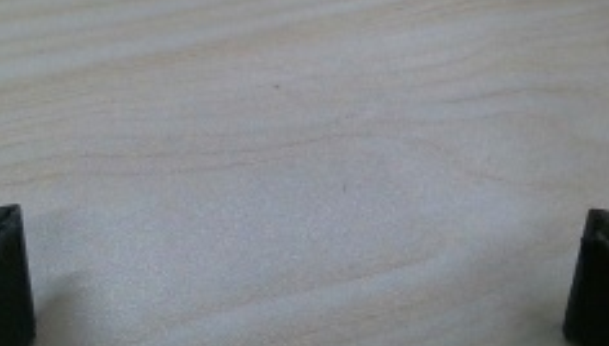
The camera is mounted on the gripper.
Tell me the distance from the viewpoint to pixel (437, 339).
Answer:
approximately 4 inches
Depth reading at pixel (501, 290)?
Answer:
approximately 4 inches
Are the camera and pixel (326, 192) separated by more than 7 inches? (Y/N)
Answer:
N
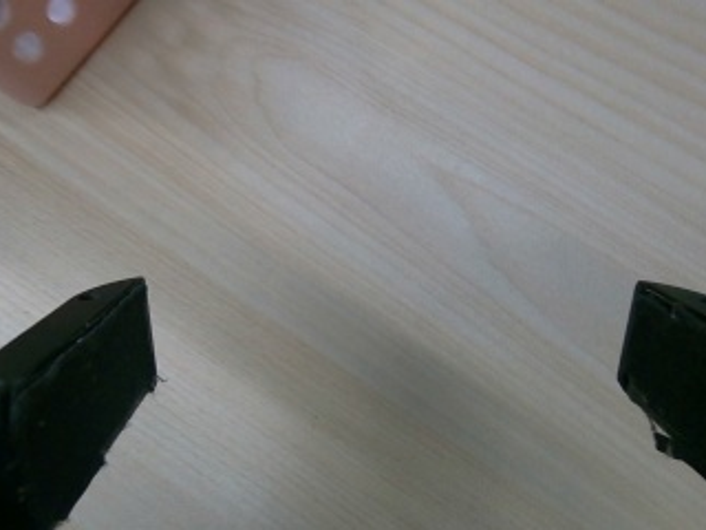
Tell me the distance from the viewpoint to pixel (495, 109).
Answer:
approximately 6 inches
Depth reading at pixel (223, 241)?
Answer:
approximately 6 inches
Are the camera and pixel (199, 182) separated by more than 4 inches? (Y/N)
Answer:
Y
